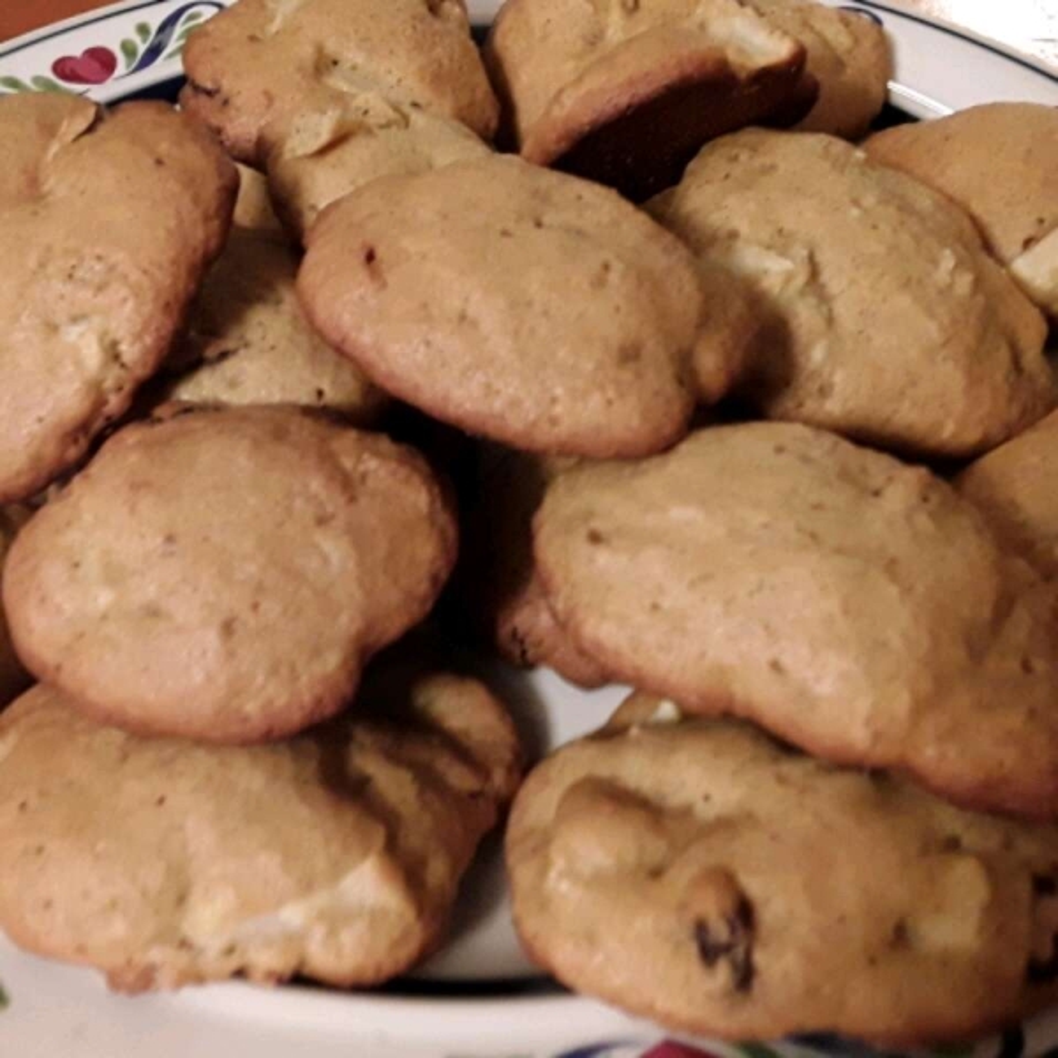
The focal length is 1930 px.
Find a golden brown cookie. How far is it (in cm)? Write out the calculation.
Position in the image: (517, 307)
Edge pixels: (309, 240), (732, 374)
Apparent size = sqrt((732 - 309)^2 + (374 - 240)^2) = 444 px
True size ≈ 6.5 cm
Depth = focal length * true size / apparent size = 1930 * 6.5 / 444 = 28.3 cm
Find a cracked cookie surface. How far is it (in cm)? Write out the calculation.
Position in the image: (866, 295)
Edge pixels: (697, 157), (1021, 429)
Apparent size = sqrt((1021 - 697)^2 + (429 - 157)^2) = 423 px
True size ≈ 7.0 cm
Depth = focal length * true size / apparent size = 1930 * 7.0 / 423 = 31.9 cm
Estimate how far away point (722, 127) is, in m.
0.345
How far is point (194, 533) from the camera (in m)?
0.275
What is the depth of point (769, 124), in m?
0.352
